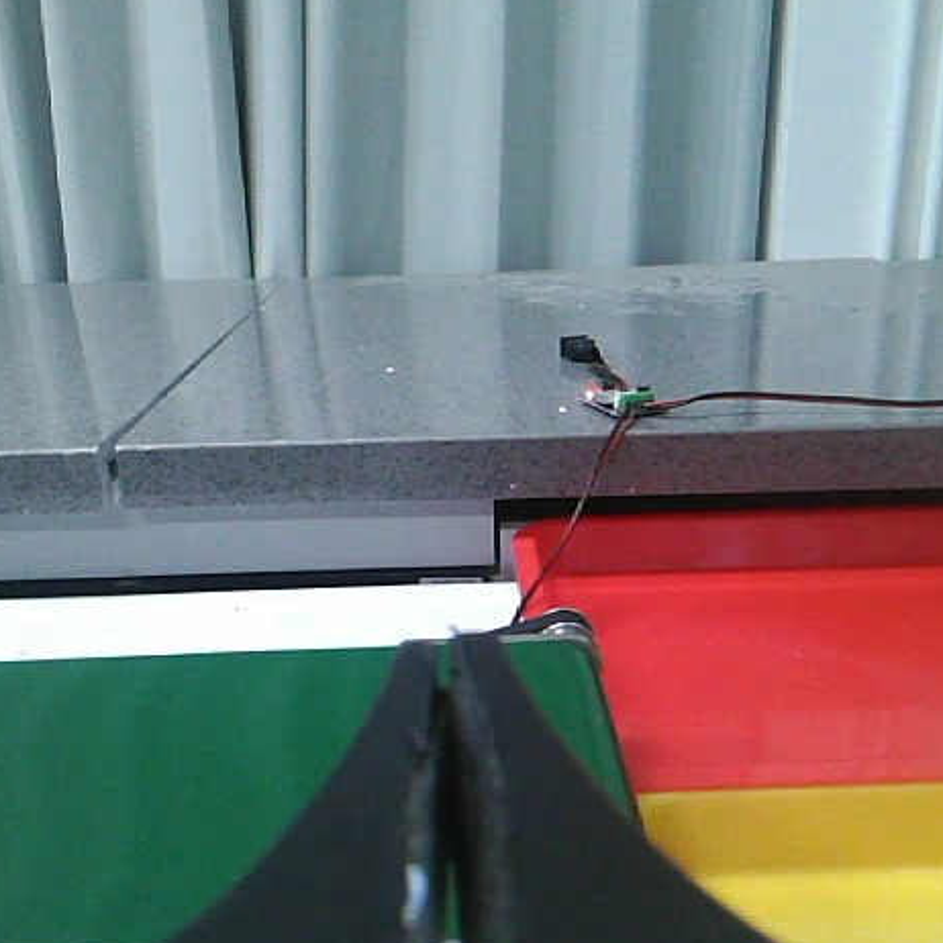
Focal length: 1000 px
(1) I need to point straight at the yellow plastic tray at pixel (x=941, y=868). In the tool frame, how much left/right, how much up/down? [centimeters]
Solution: The gripper should go 18 centimeters to the right and 20 centimeters down.
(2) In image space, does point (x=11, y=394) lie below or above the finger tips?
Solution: In the photo, point (x=11, y=394) is above the finger tips.
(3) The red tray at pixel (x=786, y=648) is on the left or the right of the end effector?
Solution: Pretty sure it's right.
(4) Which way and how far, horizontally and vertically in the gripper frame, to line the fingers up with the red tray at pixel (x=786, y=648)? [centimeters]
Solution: To center the red tray at pixel (x=786, y=648) on the tool axis, the gripper moves 17 centimeters to the right and 21 centimeters down.
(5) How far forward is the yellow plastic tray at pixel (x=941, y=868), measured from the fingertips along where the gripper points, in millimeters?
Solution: Roughly 194 millimeters ahead of the tips.
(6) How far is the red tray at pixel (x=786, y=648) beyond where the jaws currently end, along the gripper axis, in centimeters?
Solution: Still 35 centimeters.
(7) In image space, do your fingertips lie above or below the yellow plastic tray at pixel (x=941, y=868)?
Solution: The fingertips appear above the yellow plastic tray at pixel (x=941, y=868) in the 2D image.
